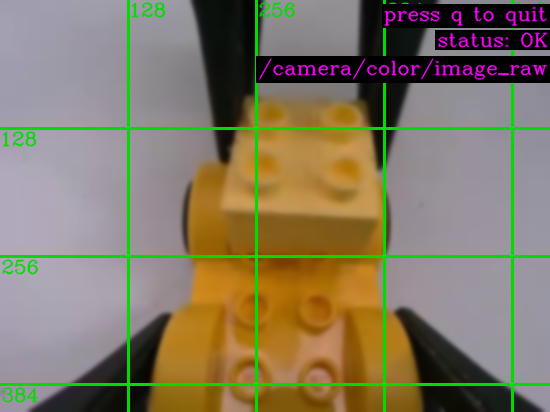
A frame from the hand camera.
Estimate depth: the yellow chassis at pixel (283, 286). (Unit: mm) 92
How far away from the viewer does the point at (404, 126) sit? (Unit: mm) 159
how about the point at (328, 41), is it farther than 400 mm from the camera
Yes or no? No.
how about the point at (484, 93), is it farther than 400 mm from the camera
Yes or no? No.
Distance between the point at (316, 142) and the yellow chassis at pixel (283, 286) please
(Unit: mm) 40
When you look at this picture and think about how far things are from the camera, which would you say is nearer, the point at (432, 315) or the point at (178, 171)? point at (432, 315)
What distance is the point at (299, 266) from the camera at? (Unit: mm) 95
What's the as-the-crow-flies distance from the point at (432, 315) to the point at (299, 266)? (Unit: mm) 51
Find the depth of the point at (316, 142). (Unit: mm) 78
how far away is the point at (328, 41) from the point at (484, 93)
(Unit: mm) 91
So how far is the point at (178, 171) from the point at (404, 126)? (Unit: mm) 106
